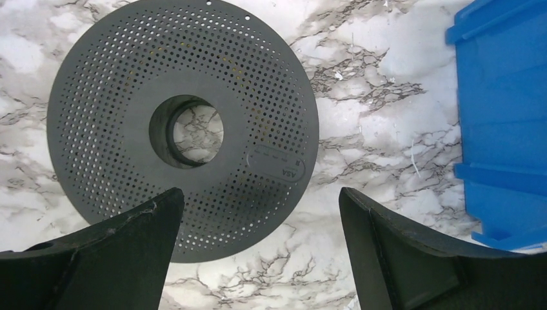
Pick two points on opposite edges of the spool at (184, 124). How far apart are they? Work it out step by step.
True size ≈ 19.9 cm
Edges: (61, 67), (308, 182)
Apparent size = sqrt((308 - 61)^2 + (182 - 67)^2) = 272 px
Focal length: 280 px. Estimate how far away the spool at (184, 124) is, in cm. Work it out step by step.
Depth = focal length * true size / apparent size = 280 * 19.9 / 272 = 20.5 cm
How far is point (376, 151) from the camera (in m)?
0.28
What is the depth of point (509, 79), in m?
0.22
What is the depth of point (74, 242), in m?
0.08
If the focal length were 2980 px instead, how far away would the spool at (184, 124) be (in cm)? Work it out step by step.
Depth = focal length * true size / apparent size = 2980 * 19.9 / 272 = 218.0 cm
